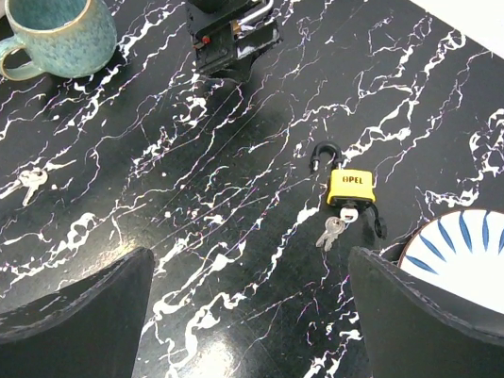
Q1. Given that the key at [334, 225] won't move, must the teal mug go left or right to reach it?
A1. right

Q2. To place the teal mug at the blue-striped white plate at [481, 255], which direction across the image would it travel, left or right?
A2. right

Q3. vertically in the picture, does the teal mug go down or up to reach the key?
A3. down

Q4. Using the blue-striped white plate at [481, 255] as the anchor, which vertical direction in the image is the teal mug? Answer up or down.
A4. up

